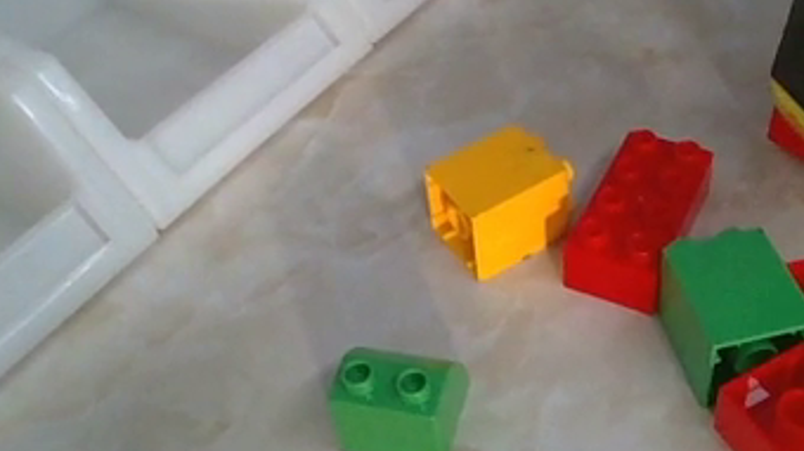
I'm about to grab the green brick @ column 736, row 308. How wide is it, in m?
around 0.040 meters
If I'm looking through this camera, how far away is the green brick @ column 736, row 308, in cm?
around 26.2 centimeters
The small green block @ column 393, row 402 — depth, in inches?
around 10.0 inches
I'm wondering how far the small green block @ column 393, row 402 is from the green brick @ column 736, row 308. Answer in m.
around 0.100 meters
